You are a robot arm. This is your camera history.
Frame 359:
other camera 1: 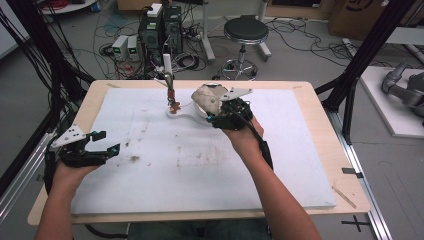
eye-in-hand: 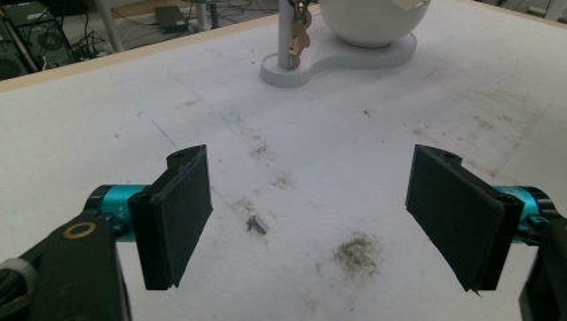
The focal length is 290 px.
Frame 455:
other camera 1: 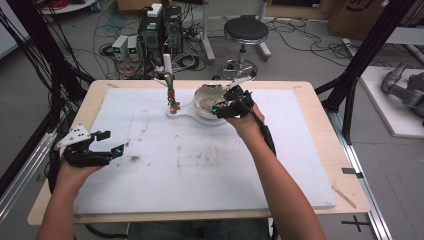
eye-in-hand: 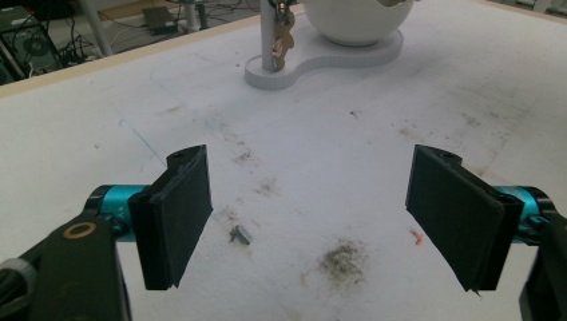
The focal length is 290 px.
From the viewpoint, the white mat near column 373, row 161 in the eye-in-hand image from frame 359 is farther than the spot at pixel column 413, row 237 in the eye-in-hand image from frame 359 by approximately 2 inches.
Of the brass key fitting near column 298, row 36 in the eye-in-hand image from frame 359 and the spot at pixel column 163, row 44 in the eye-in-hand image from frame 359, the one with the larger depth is the spot at pixel column 163, row 44 in the eye-in-hand image from frame 359.
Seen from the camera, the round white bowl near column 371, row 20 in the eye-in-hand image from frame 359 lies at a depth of 13 inches.
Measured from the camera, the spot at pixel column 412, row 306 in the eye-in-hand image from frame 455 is 6 inches away.
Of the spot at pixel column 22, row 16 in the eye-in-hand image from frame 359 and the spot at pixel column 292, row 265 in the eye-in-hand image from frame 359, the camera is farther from the spot at pixel column 22, row 16 in the eye-in-hand image from frame 359.
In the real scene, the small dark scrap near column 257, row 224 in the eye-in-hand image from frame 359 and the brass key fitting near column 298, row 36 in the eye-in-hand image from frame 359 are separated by 8 inches, point to point.
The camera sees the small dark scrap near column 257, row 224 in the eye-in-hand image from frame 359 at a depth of 8 inches.
